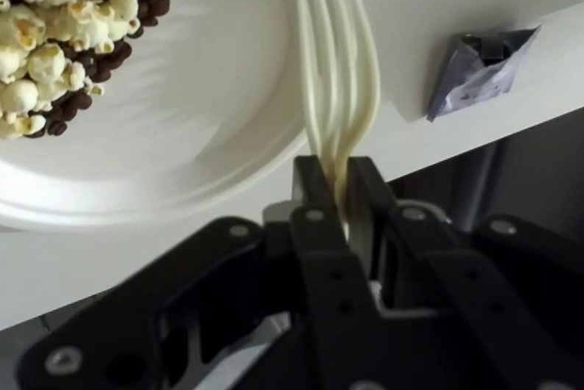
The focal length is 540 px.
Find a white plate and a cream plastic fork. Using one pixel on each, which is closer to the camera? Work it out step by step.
White plate: at (191, 126), depth ~ 30.0 cm
Cream plastic fork: at (338, 42), depth ~ 17.8 cm
Compare the depths: 17.8 < 30.0
Answer: cream plastic fork
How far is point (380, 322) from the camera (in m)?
0.085
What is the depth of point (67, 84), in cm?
22.8
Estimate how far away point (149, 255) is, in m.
0.400
